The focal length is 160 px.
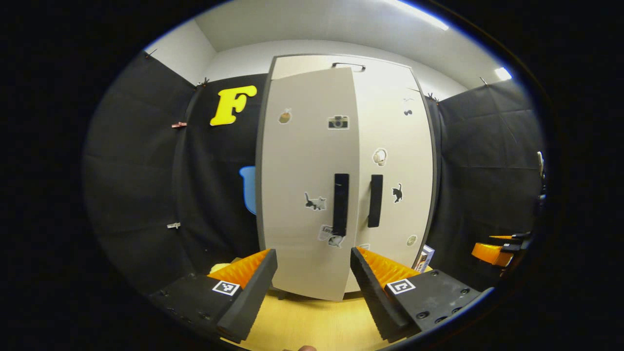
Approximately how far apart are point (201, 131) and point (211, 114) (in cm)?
14.0

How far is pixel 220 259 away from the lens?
768 mm

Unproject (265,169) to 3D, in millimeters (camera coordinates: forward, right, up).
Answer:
(383, -116, 18)

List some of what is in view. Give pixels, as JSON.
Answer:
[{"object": "pale shoe cabinet", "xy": [390, 97]}]

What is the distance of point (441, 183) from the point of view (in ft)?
2.358

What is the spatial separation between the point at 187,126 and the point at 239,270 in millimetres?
1100

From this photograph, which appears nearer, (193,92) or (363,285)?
(363,285)

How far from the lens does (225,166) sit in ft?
2.525

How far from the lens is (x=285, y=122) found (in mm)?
360

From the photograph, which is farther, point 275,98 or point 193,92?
point 193,92

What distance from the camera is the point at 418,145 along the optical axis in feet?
1.103

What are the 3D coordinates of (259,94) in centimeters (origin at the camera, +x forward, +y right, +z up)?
(78.3, -31.6, 55.8)

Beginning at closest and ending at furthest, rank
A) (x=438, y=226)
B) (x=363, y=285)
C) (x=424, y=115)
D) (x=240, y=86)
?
1. (x=363, y=285)
2. (x=424, y=115)
3. (x=438, y=226)
4. (x=240, y=86)

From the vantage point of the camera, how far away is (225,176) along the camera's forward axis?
770mm

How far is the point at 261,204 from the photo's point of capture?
1.275ft

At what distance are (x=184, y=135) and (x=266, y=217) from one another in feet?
2.938

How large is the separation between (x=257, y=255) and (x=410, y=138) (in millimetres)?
425

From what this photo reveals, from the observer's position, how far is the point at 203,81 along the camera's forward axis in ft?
2.508
